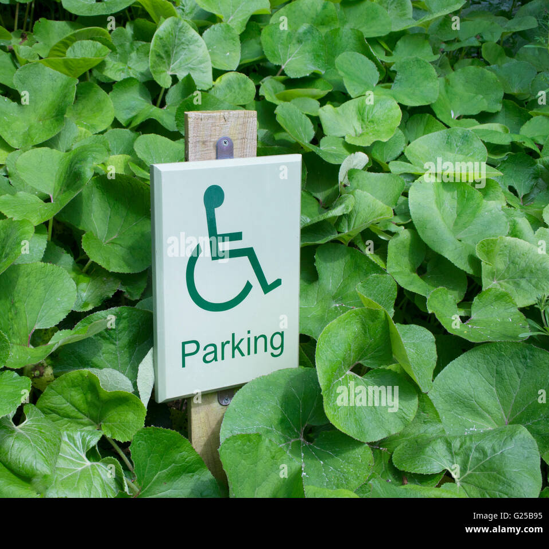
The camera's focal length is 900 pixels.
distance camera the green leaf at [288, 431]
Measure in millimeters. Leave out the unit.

1176

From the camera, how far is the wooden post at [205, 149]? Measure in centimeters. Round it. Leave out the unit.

119

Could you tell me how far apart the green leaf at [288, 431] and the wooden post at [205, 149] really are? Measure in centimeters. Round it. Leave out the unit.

39

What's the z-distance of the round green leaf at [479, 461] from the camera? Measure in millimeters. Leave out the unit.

1157

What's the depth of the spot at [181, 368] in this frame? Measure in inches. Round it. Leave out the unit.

46

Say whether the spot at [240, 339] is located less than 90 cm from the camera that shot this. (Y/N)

N.

